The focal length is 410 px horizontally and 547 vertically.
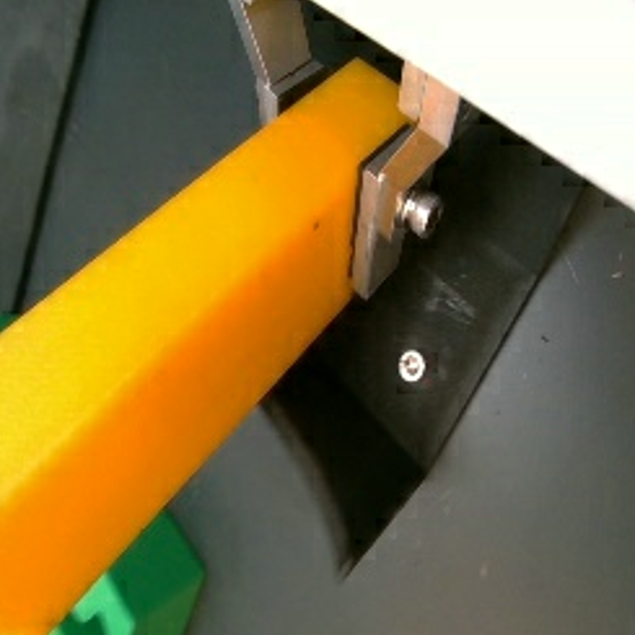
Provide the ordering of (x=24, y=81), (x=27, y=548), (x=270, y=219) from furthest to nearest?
(x=24, y=81) → (x=270, y=219) → (x=27, y=548)

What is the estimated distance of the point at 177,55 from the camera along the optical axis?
25.0 centimetres

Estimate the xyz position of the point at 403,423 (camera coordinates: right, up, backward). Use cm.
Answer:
(3.6, -3.3, -17.1)

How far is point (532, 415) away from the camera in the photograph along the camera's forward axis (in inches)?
6.00

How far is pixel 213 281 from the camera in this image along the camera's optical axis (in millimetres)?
102

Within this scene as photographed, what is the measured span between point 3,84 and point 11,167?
4.6 centimetres

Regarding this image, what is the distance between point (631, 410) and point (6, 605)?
0.600 ft

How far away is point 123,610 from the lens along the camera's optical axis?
201mm

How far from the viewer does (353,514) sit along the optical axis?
121mm

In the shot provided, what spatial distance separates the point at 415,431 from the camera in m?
0.168

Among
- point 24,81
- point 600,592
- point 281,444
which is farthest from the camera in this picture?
point 24,81

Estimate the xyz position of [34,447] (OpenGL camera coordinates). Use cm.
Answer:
(-5.9, -2.0, -8.2)

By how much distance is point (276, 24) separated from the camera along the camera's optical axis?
125 mm

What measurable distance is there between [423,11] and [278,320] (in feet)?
0.235

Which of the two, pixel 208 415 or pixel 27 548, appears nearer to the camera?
pixel 27 548

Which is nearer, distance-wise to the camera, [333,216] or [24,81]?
[333,216]

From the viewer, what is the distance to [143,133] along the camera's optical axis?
0.267 meters

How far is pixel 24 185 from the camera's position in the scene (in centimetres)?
31.9

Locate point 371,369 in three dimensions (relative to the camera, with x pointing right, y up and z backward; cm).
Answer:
(2.4, -1.7, -17.8)

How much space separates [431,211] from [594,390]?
0.080 m

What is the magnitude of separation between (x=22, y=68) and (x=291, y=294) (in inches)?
11.95

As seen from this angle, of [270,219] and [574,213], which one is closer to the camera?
[270,219]

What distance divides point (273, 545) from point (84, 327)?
152 millimetres
